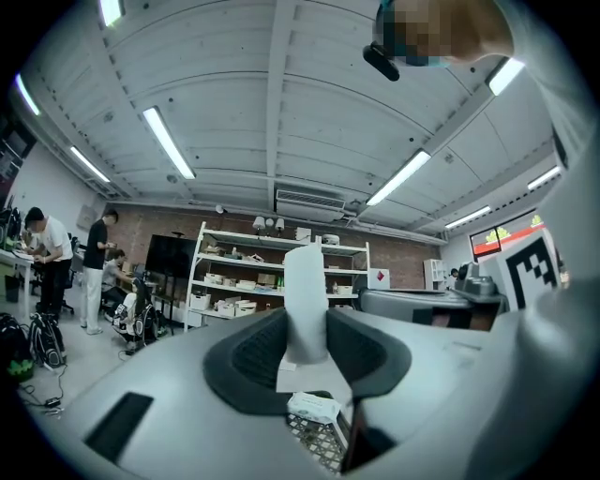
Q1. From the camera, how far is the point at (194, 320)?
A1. 2.08 m, roughly.

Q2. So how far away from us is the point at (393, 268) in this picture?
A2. That's 3.24 m.

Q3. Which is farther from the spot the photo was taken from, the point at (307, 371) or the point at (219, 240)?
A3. The point at (219, 240) is further away.

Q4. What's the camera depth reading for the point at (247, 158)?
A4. About 1.93 m.

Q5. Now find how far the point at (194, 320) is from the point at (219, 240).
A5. Around 1.64 m.

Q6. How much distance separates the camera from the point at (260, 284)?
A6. 2.29 m, roughly.

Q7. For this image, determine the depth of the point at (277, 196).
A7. The point at (277, 196) sits about 2.41 m away.

